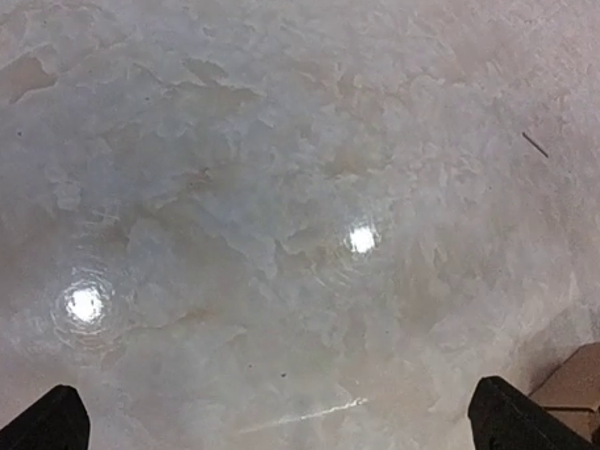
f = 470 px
Query: If this photo were mirrored left to right, would the lid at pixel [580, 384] end up on the left half?
Result: yes
Query: If I crop the image to keep only what lies right of the gripper, will the lid still be in the crop?
Result: yes
